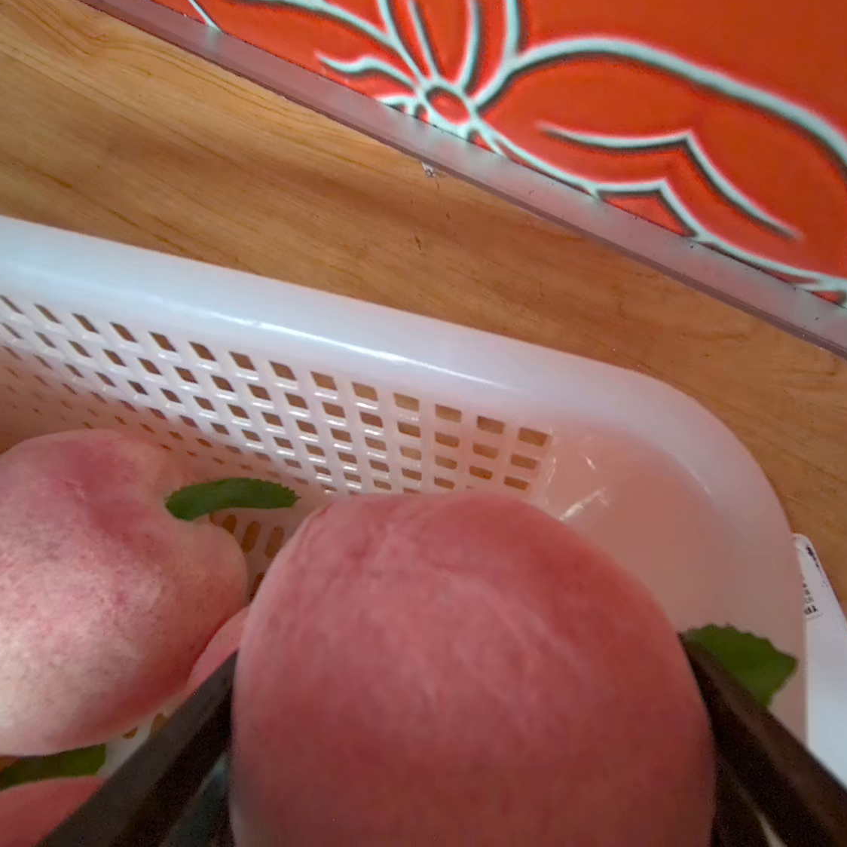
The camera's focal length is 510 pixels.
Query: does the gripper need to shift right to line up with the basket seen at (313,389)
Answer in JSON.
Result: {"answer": false}
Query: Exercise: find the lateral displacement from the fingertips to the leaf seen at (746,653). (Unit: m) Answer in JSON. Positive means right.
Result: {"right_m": 0.050}
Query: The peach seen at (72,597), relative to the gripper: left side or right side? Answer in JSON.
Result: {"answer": "left"}
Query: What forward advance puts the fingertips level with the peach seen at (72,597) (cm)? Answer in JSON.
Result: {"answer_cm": 2.4}
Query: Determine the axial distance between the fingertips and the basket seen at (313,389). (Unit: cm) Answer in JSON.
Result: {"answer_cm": 5.2}
